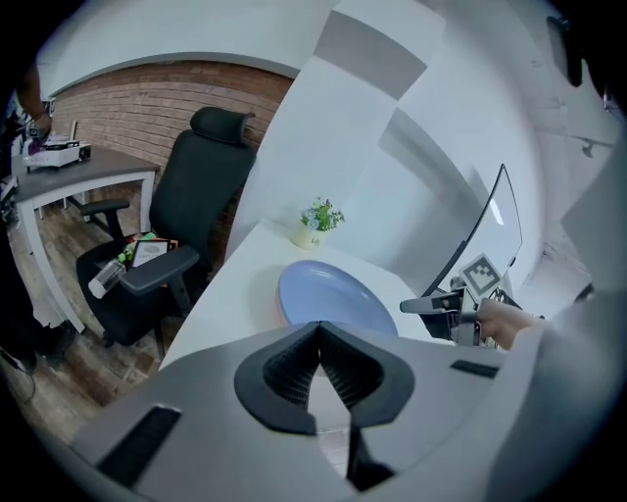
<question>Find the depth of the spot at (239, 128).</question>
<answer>17.4 in</answer>
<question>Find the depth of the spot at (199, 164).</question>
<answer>19.3 in</answer>
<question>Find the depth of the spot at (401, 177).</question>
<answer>29.2 in</answer>
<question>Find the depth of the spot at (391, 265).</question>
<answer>39.3 in</answer>
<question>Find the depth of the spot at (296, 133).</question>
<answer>18.8 in</answer>
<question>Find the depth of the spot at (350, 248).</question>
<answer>35.6 in</answer>
